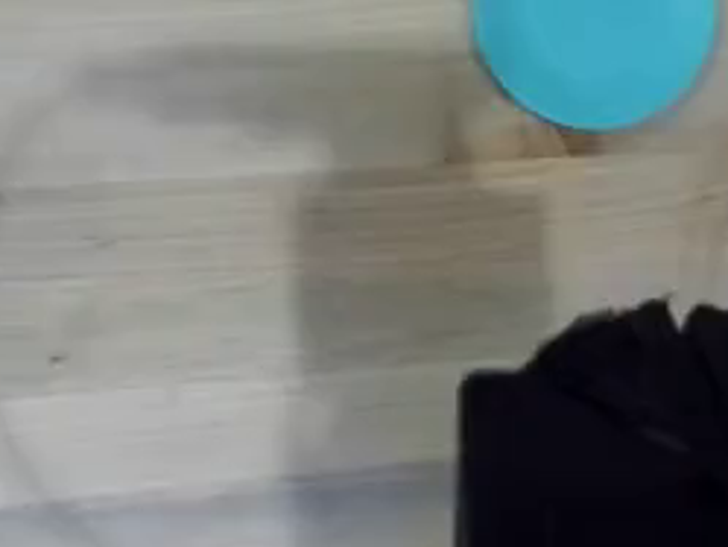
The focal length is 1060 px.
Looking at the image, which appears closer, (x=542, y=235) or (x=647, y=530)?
(x=647, y=530)

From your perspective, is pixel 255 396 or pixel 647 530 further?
pixel 255 396

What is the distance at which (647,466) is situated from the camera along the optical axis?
0.147 metres

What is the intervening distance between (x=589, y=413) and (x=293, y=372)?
33.6cm

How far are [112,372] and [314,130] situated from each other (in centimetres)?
14.0

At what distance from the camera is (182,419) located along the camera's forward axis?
48.7 centimetres

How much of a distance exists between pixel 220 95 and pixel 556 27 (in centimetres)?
15.5

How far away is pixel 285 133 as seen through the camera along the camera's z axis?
0.479m

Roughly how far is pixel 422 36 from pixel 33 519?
0.277m

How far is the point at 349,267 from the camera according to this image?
48.7cm

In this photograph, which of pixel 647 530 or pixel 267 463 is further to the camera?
pixel 267 463

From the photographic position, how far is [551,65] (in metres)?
0.479

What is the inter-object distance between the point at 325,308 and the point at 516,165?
110 mm

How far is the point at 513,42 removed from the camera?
477 millimetres

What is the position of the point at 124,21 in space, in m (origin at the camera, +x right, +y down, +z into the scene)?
(-0.104, -0.110, 0.470)

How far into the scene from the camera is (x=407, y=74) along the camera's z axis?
0.480 m

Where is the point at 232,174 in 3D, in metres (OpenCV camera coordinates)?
(-0.058, -0.044, 0.479)

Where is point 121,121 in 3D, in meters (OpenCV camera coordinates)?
(-0.106, -0.067, 0.474)

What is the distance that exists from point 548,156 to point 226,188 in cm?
14.8

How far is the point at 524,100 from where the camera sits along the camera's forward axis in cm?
47.9

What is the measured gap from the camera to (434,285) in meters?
0.490
